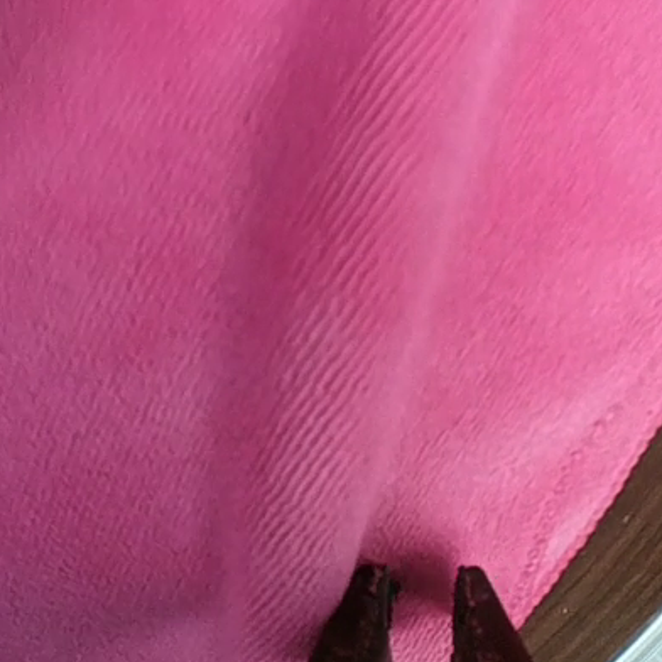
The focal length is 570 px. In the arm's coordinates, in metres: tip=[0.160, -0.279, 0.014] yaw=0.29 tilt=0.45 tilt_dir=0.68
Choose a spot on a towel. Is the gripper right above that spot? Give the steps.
Towel: pixel (316, 218)
Spot straight below the gripper: (411, 580)
Error right in the image ≈ -0.014 m
Error up in the image ≈ 0.067 m
Image right, in the arm's axes = (cos(yaw), sin(yaw)) = (cos(0.29), sin(0.29)) = (0.958, 0.286)
Image up, in the arm's axes = (-sin(yaw), cos(yaw)) = (-0.286, 0.958)
Move = error right × image right + error up × image up = -0.014 × (0.958, 0.286) + 0.067 × (-0.286, 0.958) = (-0.033, 0.060) m
Target = tip + move = (0.160, -0.279) + (-0.033, 0.060) = (0.127, -0.219) m
Distance to move = √((-0.033)² + 0.060²) = 0.068 m
Lined up (within 0.02 m)? 0.068 ≥ 0.02, so no
